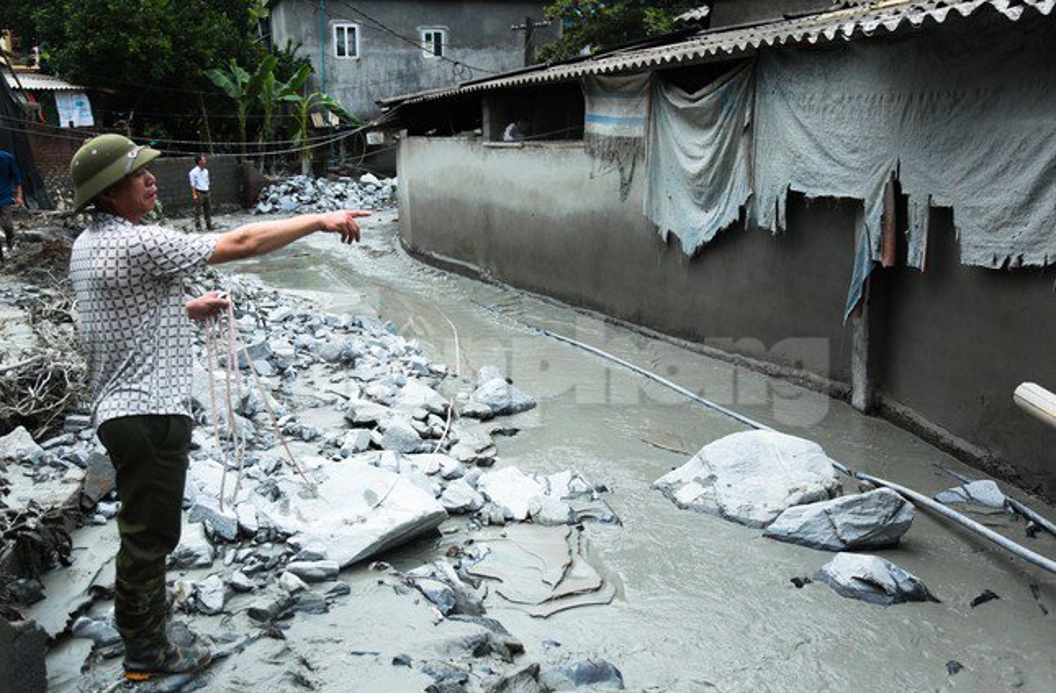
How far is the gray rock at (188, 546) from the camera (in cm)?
403.9
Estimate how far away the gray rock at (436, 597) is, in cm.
397.8
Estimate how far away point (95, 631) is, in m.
3.469
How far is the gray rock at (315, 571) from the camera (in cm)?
400.8
